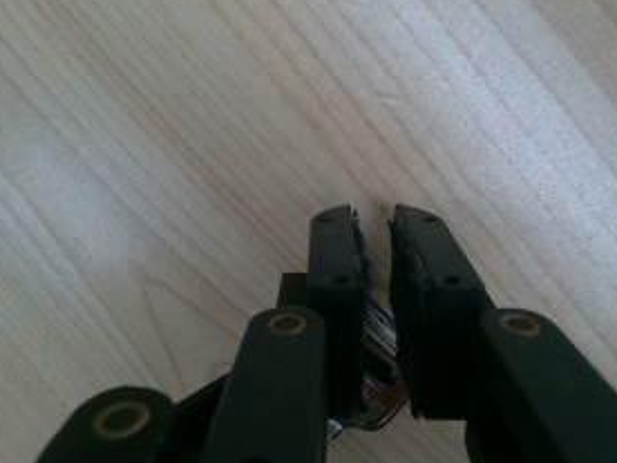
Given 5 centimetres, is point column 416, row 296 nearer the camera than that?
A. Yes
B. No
B
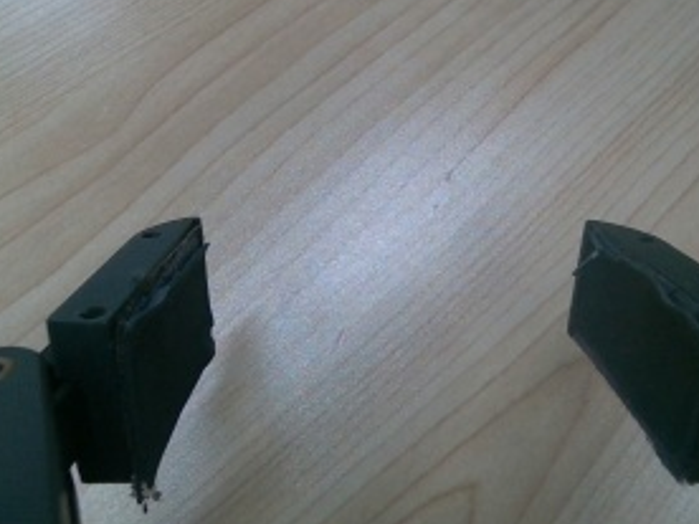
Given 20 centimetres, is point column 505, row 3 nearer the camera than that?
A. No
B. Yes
B
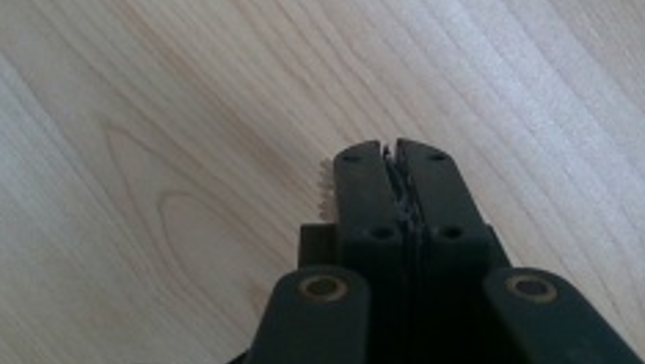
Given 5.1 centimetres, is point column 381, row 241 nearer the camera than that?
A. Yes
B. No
B
